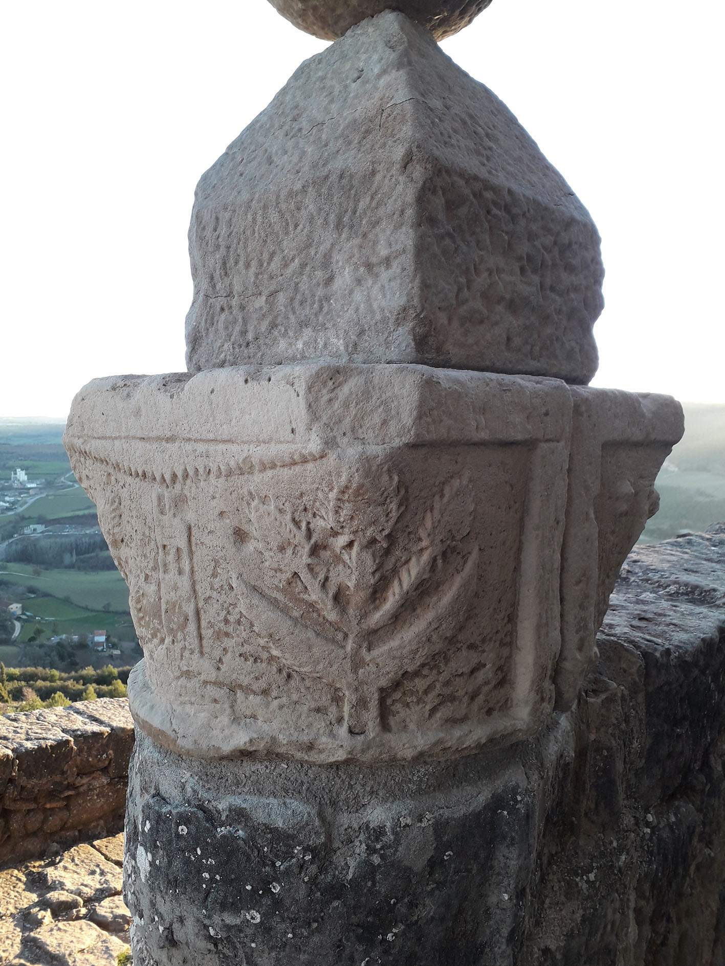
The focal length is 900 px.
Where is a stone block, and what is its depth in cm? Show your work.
Pixel: (360, 548)
Opposite edges: (119, 567), (641, 524)
Span in pixels = √((641 − 119)² + (567 − 524)²) = 524 px
True span ≈ 44.8 cm
Depth = focal length × true span / span in pixels = 900 × 44.8 / 524 = 76.9 cm
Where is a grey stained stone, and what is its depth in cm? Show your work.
Pixel: (393, 225)
Opposite edges: (198, 193), (598, 260)
Span in pixels = √((598 − 198)² + (260 − 193)²) = 406 px
True span ≈ 36.1 cm
Depth = focal length × true span / span in pixels = 900 × 36.1 / 406 = 80.0 cm
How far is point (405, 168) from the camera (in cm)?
73.2
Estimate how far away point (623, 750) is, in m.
1.012
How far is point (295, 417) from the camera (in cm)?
68.8
